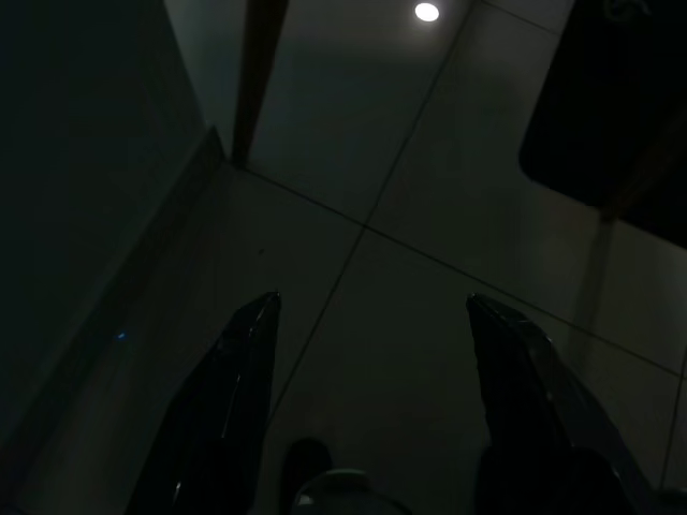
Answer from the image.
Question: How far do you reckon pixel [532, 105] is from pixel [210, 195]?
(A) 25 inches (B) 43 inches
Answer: A

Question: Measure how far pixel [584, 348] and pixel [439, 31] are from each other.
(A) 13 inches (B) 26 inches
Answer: B

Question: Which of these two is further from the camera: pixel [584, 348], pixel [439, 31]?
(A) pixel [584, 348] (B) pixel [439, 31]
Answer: B

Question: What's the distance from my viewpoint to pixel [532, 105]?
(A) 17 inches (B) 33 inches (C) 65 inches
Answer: B

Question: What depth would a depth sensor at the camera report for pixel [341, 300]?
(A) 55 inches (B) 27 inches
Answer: B

